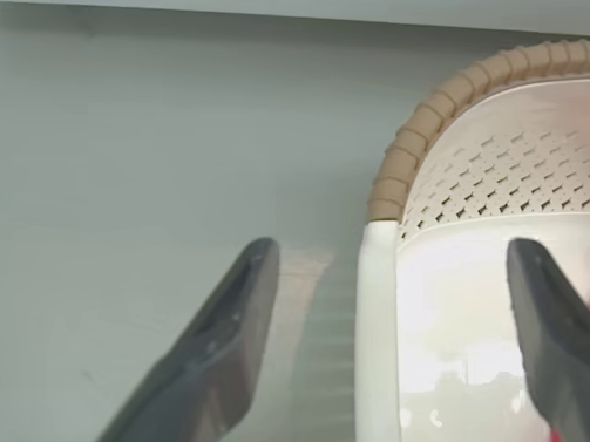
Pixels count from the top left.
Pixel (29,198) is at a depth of 30 centimeters.
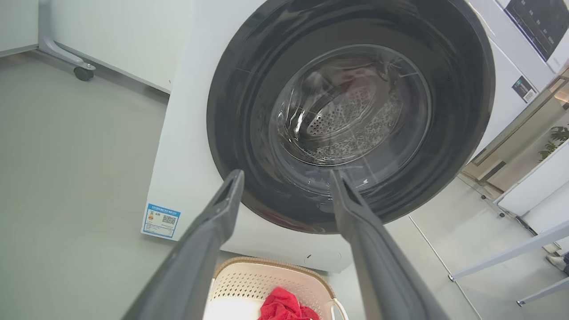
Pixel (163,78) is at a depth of 98 centimeters.
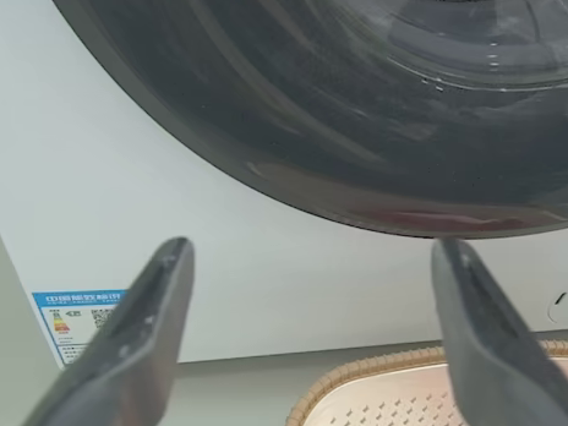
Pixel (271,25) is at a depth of 29 centimeters.
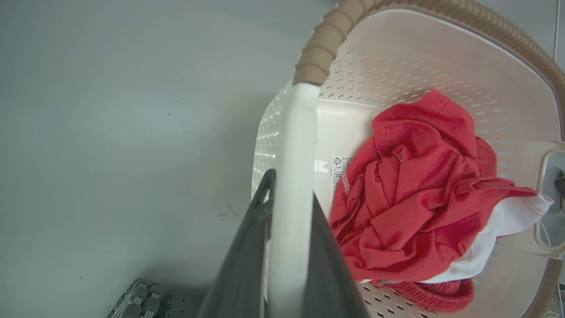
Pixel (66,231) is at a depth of 30 centimeters.
